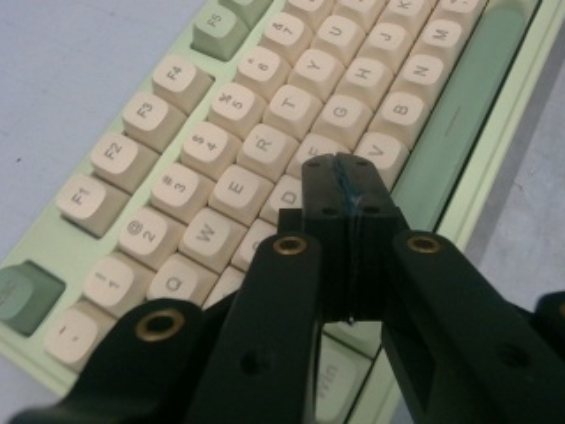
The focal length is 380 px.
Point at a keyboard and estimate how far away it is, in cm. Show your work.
Location: (232, 113)
Opposite edges: (21, 239), (551, 43)
Size in the image = √((551 - 21)² + (239 - 43)²) = 565 px
Physical size ≈ 21.5 cm
Distance from the camera = focal length × physical size / size in the image = 380 × 21.5 / 565 = 14.5 cm
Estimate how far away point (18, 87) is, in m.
0.211
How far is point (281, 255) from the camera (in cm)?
7.5
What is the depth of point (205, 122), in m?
0.139
